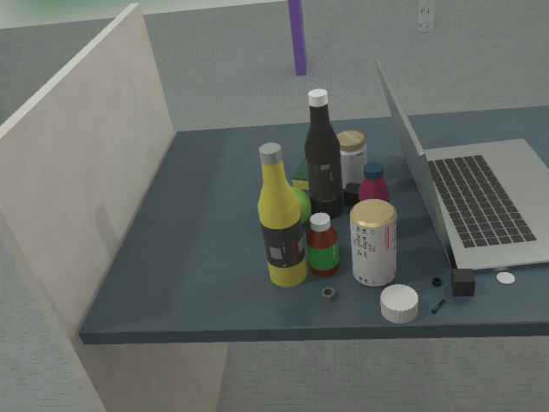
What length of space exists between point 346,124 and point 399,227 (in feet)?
1.313

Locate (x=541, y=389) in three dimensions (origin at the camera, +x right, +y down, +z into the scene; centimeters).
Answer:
(75.7, 51.9, 150.1)

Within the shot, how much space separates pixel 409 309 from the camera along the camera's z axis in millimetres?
731

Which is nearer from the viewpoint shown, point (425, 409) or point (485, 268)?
point (485, 268)

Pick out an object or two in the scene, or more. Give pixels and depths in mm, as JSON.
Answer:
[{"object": "bottle", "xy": [323, 159], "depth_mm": 884}, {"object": "laptop", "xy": [496, 202], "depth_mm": 914}, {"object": "block", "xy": [462, 281], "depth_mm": 754}, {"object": "jar", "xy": [352, 156], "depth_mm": 972}]

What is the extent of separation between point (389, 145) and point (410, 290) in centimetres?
45.9

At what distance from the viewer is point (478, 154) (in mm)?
1047

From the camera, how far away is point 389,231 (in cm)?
74.8

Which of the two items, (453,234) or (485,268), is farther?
(453,234)

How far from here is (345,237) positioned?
2.990 ft

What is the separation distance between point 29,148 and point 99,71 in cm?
26.9

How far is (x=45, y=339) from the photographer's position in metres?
1.907

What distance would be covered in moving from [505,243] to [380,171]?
0.753 ft

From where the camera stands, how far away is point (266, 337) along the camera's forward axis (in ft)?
2.564

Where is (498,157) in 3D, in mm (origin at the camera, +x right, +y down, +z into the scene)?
(435, -94, 1028)

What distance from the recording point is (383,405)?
152.5 centimetres

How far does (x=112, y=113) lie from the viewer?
3.266ft

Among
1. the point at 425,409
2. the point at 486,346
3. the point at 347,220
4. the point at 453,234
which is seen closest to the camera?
the point at 453,234
